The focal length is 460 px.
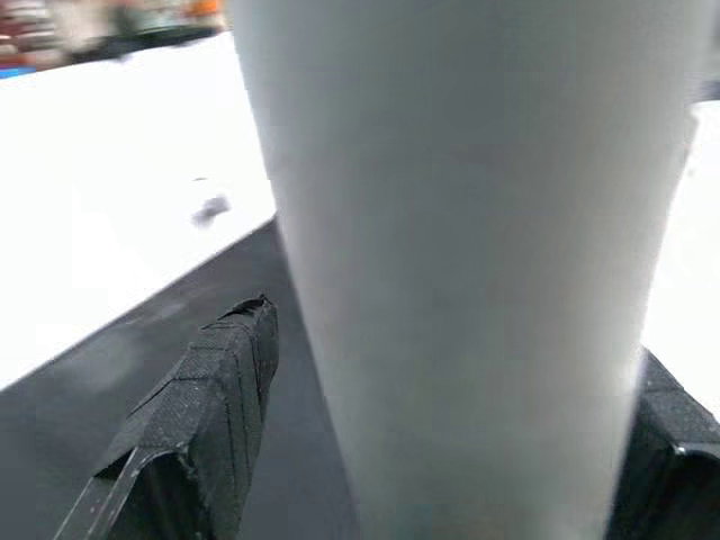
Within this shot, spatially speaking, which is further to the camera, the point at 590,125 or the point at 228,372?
the point at 228,372

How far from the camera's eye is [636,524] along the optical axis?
63 millimetres

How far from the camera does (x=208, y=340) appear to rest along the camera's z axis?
78 millimetres

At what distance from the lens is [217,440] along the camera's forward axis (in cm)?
6.5

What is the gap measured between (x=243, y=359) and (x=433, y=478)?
0.119 feet

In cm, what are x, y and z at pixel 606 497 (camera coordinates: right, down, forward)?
(3.6, 3.4, 6.5)

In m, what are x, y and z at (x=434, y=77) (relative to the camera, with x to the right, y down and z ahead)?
(0.007, -0.018, 0.043)

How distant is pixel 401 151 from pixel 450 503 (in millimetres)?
48

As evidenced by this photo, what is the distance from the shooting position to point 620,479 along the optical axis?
0.064 m

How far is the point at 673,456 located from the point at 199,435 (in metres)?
0.063

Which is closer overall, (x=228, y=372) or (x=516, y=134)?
(x=516, y=134)

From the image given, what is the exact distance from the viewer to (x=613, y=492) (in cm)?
6.5

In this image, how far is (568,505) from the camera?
0.062 metres

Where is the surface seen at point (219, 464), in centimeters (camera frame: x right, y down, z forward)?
(-2.1, 3.0, 6.6)

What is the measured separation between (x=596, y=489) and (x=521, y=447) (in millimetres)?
17

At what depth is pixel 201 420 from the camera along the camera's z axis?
2.44 inches

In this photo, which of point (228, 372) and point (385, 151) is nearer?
point (385, 151)

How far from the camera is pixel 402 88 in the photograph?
44mm

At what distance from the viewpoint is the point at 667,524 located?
61mm
